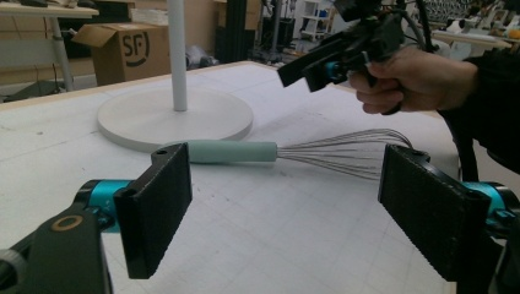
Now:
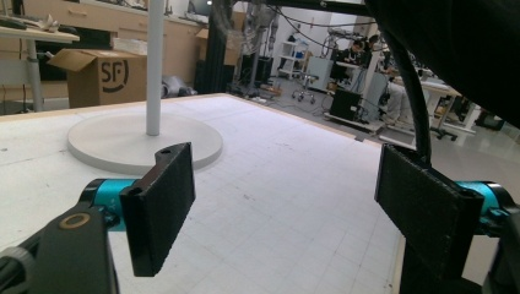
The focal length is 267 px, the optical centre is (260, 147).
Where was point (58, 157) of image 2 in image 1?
[90, 139]
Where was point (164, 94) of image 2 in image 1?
[186, 66]
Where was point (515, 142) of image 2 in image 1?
out of view
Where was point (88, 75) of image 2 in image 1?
[111, 50]
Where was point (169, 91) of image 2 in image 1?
[191, 61]
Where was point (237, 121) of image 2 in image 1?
[265, 91]
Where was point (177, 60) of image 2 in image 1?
[196, 28]
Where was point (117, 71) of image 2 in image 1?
[138, 44]
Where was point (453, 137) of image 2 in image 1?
hidden
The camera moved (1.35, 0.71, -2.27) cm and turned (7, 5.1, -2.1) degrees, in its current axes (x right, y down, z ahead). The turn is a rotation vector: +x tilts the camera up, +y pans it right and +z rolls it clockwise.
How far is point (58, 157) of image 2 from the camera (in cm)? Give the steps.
In image 1: (90, 139)
Lens distortion: small
Corrected for the turn = (90, 139) rotated by (-7, -5.1, 2.1) degrees = (54, 165)
Shift in y = 165 - 157 = 8 px, too small to triangulate
Depth ~ 31.1 cm
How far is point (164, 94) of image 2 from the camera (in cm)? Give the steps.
In image 1: (186, 66)
Lens distortion: small
Corrected for the turn = (186, 66) rotated by (-7, -5.1, 2.1) degrees = (165, 96)
Shift in y = 96 - 94 = 2 px, too small to triangulate
Depth ~ 254.4 cm
